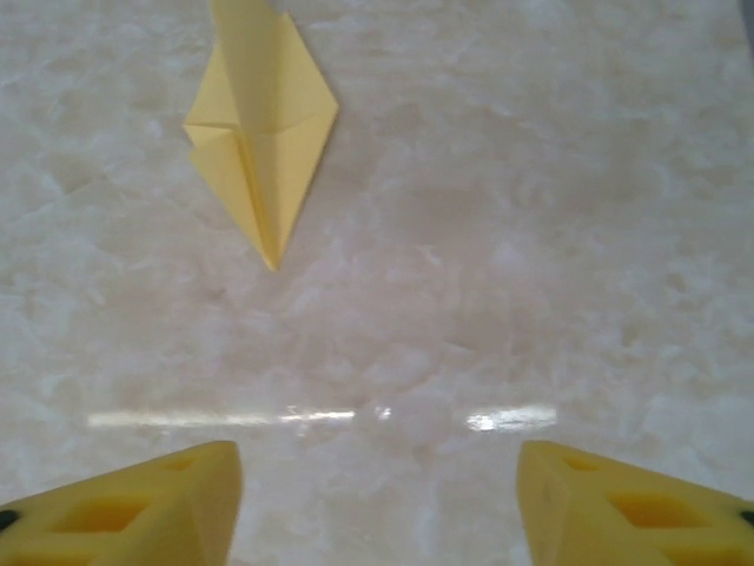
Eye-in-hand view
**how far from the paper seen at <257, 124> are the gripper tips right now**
29.1 cm

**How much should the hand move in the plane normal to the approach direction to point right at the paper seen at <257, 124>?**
left: 8.4 cm and up: 3.4 cm

